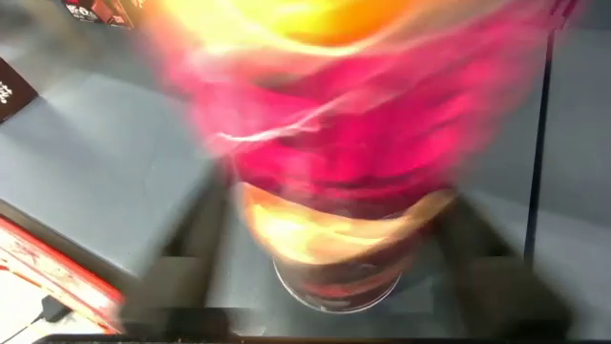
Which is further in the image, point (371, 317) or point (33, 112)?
point (33, 112)

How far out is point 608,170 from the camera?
0.180m

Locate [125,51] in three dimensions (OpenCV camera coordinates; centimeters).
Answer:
(-18.1, -12.2, 31.4)

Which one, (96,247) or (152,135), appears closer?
(96,247)

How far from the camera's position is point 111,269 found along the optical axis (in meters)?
0.187

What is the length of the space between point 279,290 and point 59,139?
240mm

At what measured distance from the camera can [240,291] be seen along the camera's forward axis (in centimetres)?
16.6

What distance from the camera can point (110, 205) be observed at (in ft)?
0.707

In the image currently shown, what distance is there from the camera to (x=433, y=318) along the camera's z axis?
0.477ft

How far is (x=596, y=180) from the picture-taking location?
177mm

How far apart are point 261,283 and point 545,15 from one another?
0.287 metres

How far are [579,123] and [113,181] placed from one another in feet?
1.064

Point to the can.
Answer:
[333, 191]

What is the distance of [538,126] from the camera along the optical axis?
0.660 feet

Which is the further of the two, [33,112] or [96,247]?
[33,112]

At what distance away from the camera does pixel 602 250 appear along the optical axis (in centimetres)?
15.5

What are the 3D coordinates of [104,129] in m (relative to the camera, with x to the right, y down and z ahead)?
(-0.171, -0.036, 0.266)

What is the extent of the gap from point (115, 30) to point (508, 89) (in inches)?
14.88
